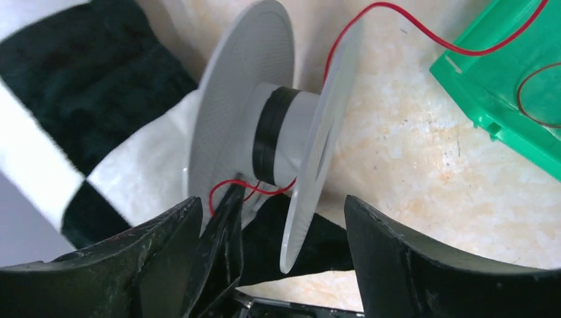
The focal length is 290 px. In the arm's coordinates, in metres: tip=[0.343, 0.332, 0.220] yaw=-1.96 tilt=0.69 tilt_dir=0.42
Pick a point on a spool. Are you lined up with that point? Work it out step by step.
Spool: pixel (231, 86)
Spot straight below the gripper: (371, 116)
Gap right in the image ~ -0.051 m
Gap up in the image ~ 0.049 m
Image right, in the arm's axes = (cos(yaw), sin(yaw)) = (cos(-1.96), sin(-1.96)) = (-0.379, -0.925)
Image up, in the arm's axes = (-sin(yaw), cos(yaw)) = (0.925, -0.379)
Move = gap right * image right + gap up * image up = -0.051 * (-0.379, -0.925) + 0.049 * (0.925, -0.379) = (0.065, 0.029) m
Target = tip + move = (0.343, 0.332) + (0.065, 0.029) = (0.408, 0.361) m
Distance to move = sqrt(0.065**2 + 0.029**2) = 0.071 m
Lined up (within 0.02 m)? 0.071 >= 0.02, so no
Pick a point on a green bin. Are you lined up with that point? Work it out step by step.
Green bin: pixel (489, 79)
Spot straight below the gripper: (371, 116)
Gap right in the image ~ 0.095 m
Gap up in the image ~ 0.047 m
Image right, in the arm's axes = (cos(yaw), sin(yaw)) = (cos(-1.96), sin(-1.96)) = (-0.379, -0.925)
Image up, in the arm's axes = (-sin(yaw), cos(yaw)) = (0.925, -0.379)
Move = gap right * image right + gap up * image up = 0.095 * (-0.379, -0.925) + 0.047 * (0.925, -0.379) = (0.007, -0.106) m
Target = tip + move = (0.343, 0.332) + (0.007, -0.106) = (0.350, 0.226) m
Distance to move = sqrt(0.007**2 + (-0.106)**2) = 0.106 m
Lined up (within 0.02 m)? 0.106 >= 0.02, so no
